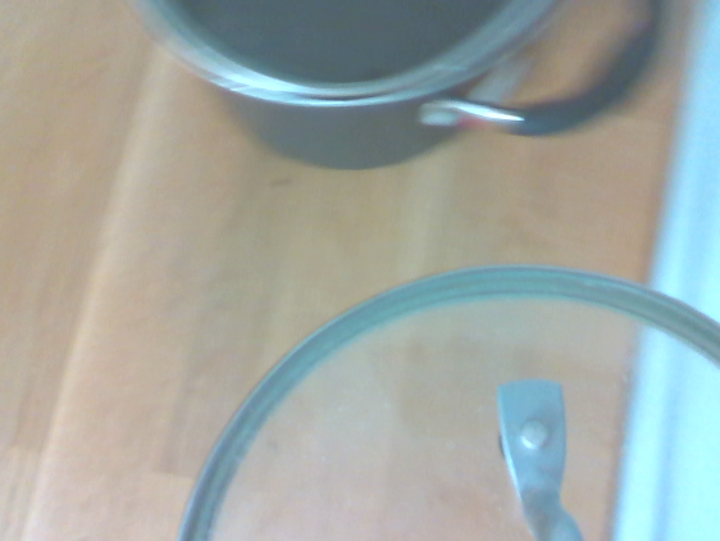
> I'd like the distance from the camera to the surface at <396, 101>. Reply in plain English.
The surface at <396, 101> sits 31.5 cm from the camera.
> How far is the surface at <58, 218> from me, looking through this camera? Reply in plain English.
In camera coordinates, the surface at <58, 218> has a depth of 38.0 cm.
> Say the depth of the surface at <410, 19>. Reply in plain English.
The distance between the lens and the surface at <410, 19> is 37.7 cm.
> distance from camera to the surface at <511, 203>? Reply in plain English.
The camera sees the surface at <511, 203> at a depth of 36.9 cm.
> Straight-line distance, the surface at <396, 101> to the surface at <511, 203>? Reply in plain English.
Measured point to point, the surface at <396, 101> and the surface at <511, 203> are 8.6 cm apart.
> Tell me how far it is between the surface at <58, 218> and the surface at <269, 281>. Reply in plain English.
The surface at <58, 218> and the surface at <269, 281> are 10.7 cm apart.
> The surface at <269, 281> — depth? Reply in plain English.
The distance between the lens and the surface at <269, 281> is 36.9 cm.
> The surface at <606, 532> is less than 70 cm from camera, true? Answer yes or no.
yes
